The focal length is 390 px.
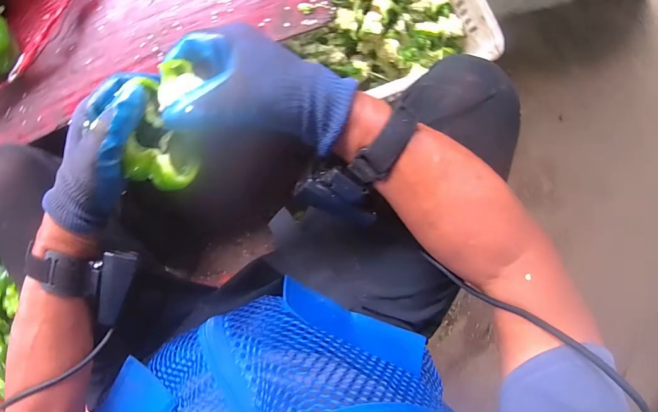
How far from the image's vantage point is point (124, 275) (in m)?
0.297

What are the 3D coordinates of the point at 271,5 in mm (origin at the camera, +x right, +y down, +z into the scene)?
(-59, -237, 414)

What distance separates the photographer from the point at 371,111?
28.2 cm

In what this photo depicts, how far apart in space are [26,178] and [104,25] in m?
0.230

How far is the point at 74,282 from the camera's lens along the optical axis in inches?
10.64

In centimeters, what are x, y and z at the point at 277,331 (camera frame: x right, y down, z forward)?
(-3.5, 9.4, 27.8)

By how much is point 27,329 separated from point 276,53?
31.1 centimetres

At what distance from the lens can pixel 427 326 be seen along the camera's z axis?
15.47 inches

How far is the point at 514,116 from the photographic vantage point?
33.2cm

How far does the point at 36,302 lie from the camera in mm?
249

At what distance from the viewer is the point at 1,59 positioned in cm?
33.8

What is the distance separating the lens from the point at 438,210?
0.955 feet

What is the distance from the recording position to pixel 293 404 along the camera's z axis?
0.236 m

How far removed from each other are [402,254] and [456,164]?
0.358 ft

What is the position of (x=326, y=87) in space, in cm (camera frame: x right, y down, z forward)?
(0.0, -8.5, 27.5)
